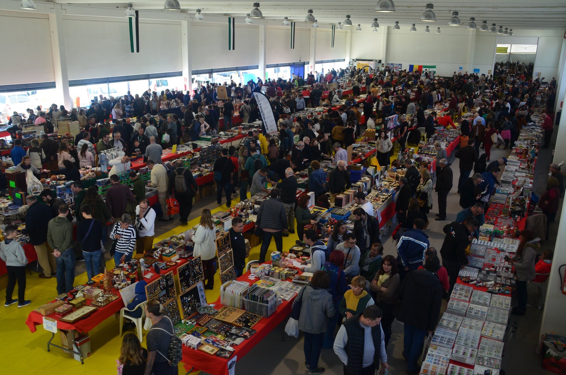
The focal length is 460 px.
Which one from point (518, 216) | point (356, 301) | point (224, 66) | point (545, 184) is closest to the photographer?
point (356, 301)

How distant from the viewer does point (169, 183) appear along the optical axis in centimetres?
924

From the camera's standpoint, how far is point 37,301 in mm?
6629

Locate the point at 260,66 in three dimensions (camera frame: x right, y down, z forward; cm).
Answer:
(-133, -714, 2706)

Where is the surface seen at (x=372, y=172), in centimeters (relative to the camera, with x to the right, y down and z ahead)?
(199, -34, 1024)

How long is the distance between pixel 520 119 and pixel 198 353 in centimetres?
1528

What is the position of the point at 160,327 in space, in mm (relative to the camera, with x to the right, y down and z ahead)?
(-1081, 1236, 4059)

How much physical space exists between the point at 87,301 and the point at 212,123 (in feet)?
31.5

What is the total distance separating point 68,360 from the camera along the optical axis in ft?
17.9

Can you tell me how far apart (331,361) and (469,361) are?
5.24ft

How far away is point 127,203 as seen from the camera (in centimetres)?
796

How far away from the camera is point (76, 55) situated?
16.6 m

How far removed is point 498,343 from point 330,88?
20.7 meters

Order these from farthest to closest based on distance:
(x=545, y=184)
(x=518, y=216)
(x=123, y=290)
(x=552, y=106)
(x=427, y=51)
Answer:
(x=427, y=51), (x=552, y=106), (x=545, y=184), (x=518, y=216), (x=123, y=290)

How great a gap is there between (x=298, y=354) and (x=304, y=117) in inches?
440

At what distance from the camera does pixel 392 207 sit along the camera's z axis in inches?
355

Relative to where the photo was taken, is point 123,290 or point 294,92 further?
point 294,92

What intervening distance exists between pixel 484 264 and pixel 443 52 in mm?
30672

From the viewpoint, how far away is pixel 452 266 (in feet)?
20.9

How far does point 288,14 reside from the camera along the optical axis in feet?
62.1

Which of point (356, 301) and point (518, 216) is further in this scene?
point (518, 216)

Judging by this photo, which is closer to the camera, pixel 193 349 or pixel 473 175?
pixel 193 349

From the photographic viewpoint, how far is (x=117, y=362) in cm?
420
